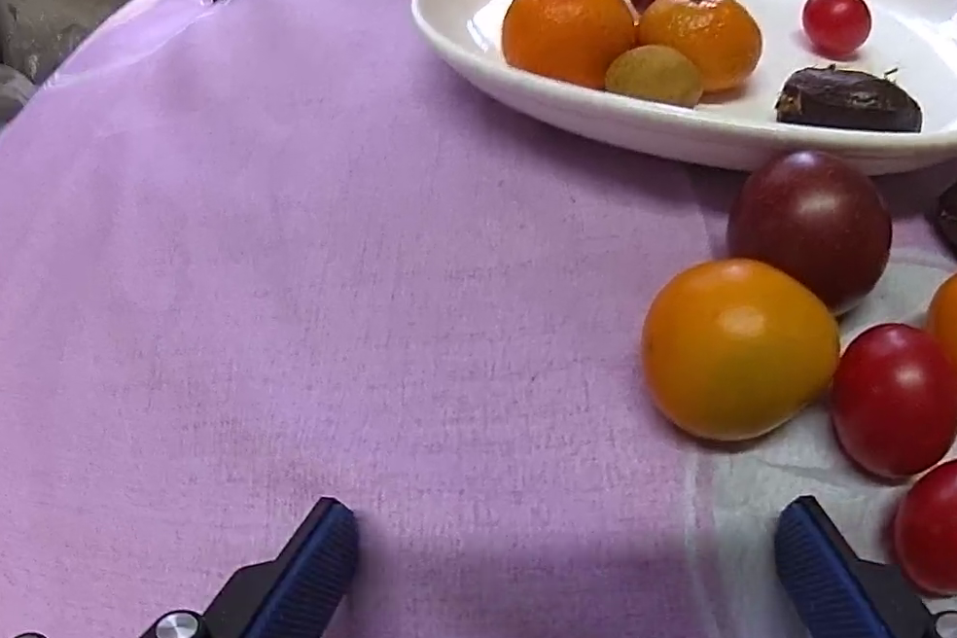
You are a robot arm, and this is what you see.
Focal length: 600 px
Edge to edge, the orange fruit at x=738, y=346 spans 1.5 inches.
